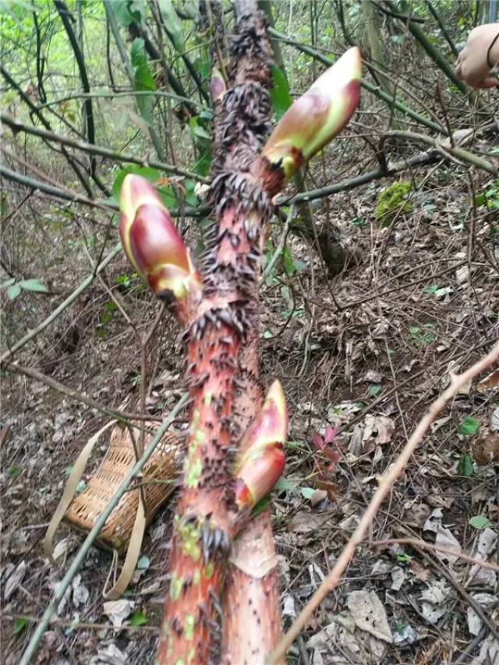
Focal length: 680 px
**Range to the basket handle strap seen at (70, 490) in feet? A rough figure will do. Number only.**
5

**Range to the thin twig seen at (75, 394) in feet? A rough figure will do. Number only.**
5

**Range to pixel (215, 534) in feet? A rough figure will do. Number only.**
3

